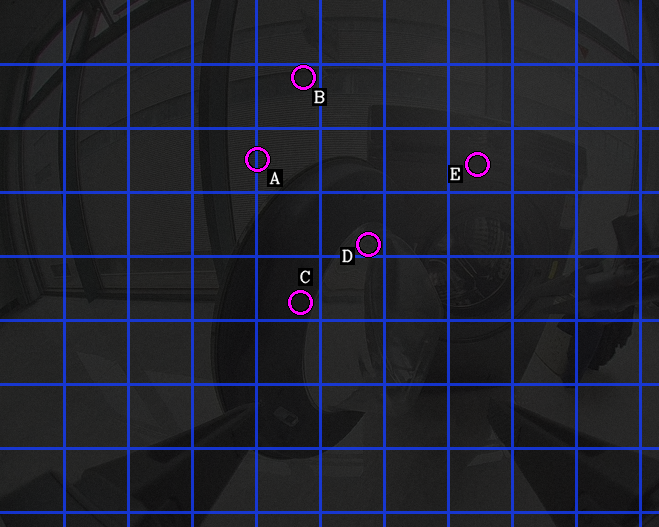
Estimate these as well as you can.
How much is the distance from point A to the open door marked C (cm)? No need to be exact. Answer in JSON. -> {"value_cm": 126}
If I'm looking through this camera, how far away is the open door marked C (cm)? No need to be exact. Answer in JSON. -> {"value_cm": 22}
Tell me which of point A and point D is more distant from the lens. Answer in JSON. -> {"value": "point A"}
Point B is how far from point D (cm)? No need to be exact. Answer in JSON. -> {"value_cm": 126}
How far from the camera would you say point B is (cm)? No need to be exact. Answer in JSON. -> {"value_cm": 108}
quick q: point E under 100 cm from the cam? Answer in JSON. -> {"value": true}
